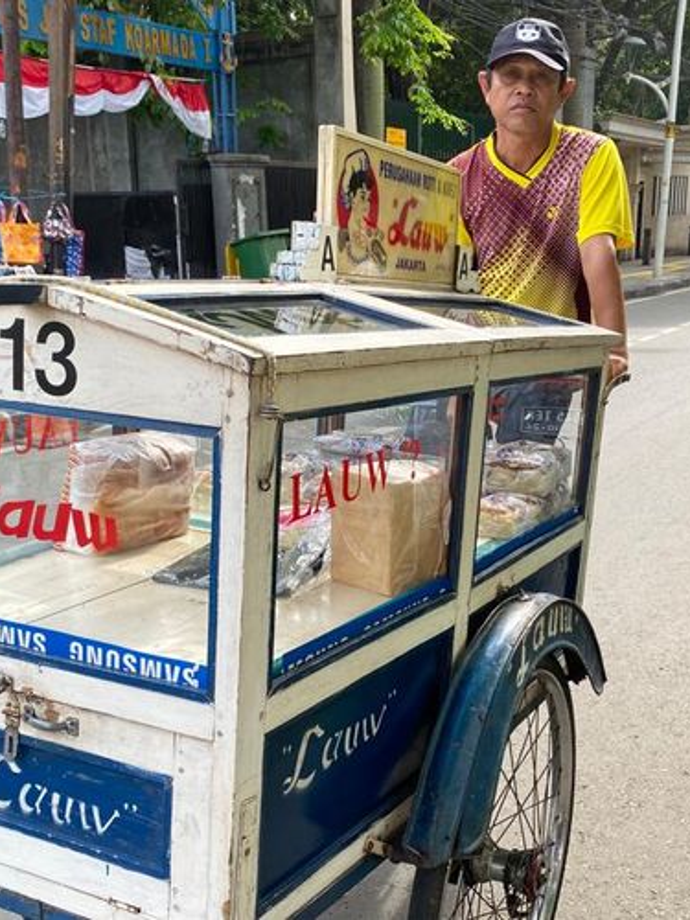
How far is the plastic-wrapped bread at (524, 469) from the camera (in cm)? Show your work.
Edges: (484, 471), (565, 471)
Actual size ≈ 19.2 cm
Size in the image = 565 − 484 = 81 px
Focal length ≈ 1020 px
Depth = focal length × actual size ÷ size in the image = 1020 × 19.2 ÷ 81 = 241.8 cm
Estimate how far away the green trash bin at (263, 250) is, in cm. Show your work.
Edges: (228, 245), (289, 245)
Actual size ≈ 36.5 cm
Size in the image = 289 − 228 = 61 px
Depth = focal length × actual size ÷ size in the image = 1020 × 36.5 ÷ 61 = 610.3 cm
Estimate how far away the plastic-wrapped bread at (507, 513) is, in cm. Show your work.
Edges: (478, 517), (544, 516)
Actual size ≈ 15.2 cm
Size in the image = √((544 − 478)² + (517 − 516)²) = 66 px
Depth = focal length × actual size ÷ size in the image = 1020 × 15.2 ÷ 66 = 234.9 cm
